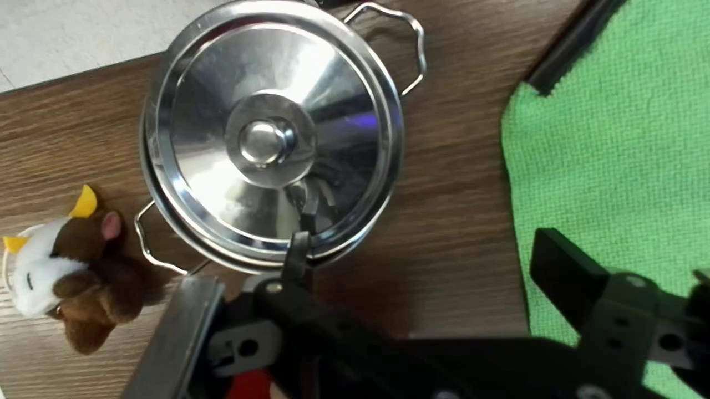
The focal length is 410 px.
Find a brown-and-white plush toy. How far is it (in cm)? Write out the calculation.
Pixel: (77, 284)
Endpoints: (44, 224), (112, 330)
Apparent size = sqrt((112 - 44)**2 + (330 - 224)**2) = 126 px
Physical size ~ 5.8 cm
Distance = focal length * physical size / apparent size = 410 * 5.8 / 126 = 18.9 cm
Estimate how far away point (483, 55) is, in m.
0.16
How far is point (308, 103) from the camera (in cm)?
15.7
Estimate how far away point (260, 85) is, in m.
0.16
